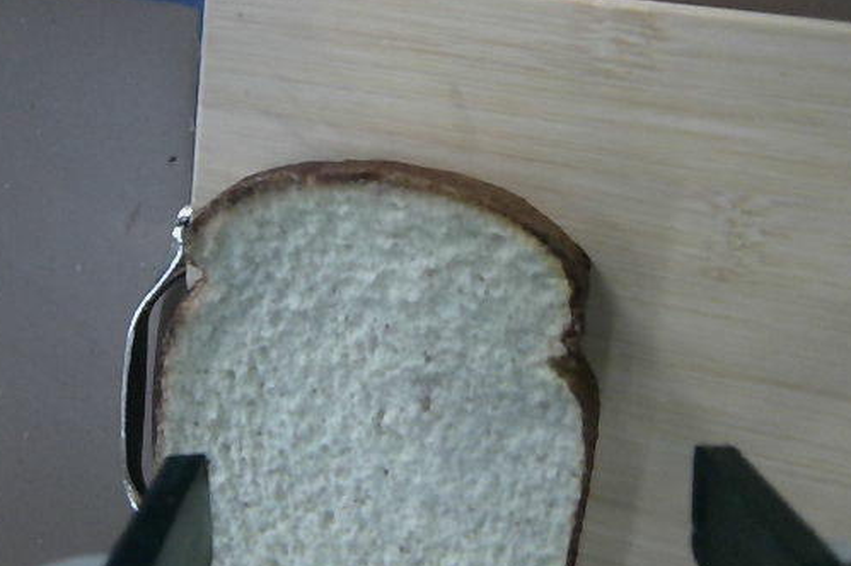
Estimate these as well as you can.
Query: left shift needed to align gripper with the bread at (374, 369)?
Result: yes
